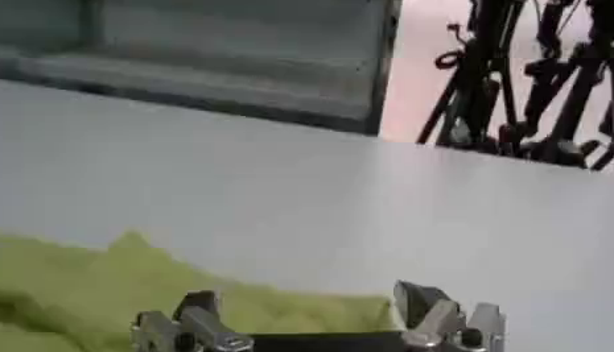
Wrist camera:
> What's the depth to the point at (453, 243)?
35.6 cm
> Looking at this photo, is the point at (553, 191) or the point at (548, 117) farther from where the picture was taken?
the point at (548, 117)
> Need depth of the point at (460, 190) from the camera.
45.7 cm
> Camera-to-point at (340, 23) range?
130.6 cm
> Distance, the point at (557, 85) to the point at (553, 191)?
71.5 cm
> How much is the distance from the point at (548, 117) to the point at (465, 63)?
26.6 cm
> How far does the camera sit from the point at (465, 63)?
109.2 cm
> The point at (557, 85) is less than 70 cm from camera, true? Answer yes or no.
no
